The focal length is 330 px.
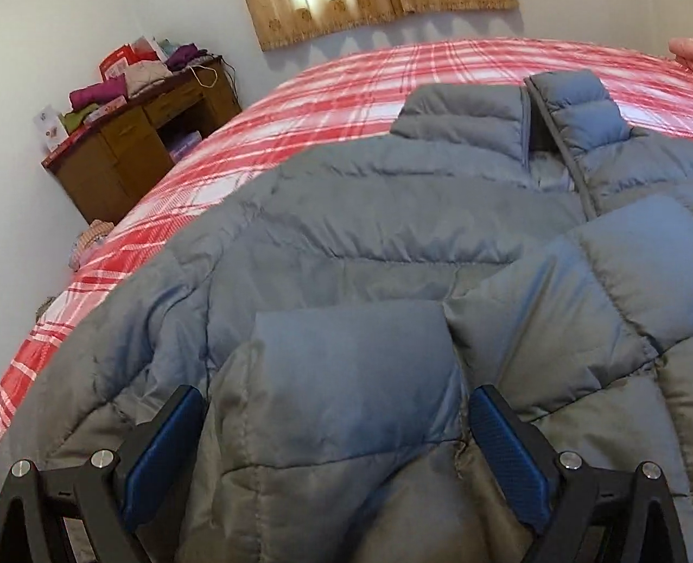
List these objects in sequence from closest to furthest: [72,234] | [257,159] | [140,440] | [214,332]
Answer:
[140,440]
[214,332]
[257,159]
[72,234]

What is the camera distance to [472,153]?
0.643 ft

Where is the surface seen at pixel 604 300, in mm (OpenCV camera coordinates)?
(97, 6, 97)

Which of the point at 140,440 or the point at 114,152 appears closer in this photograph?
the point at 140,440

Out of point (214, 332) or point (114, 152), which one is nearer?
point (214, 332)

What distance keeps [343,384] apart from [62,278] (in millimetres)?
2003

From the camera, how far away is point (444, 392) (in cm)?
9.1

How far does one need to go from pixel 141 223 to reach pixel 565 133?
429 millimetres

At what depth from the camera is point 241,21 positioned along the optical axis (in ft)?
5.131

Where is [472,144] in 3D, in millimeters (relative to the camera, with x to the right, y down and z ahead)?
(89, -96, 208)

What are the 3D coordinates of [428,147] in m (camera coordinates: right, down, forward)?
(0.055, -0.090, 0.206)

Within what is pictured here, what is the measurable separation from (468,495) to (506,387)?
38 millimetres

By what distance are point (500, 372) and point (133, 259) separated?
31.2 centimetres

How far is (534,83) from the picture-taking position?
191mm

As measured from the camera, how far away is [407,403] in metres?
0.084

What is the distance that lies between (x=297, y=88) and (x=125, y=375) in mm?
753

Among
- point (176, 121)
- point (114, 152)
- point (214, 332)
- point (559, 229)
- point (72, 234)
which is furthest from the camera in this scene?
point (176, 121)

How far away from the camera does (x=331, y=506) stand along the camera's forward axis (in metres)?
0.064

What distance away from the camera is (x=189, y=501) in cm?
7.4

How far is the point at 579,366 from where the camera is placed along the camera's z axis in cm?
8.4

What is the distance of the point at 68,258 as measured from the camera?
1.375 m

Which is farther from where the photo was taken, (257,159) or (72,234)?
(72,234)

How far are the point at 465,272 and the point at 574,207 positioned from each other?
0.317ft
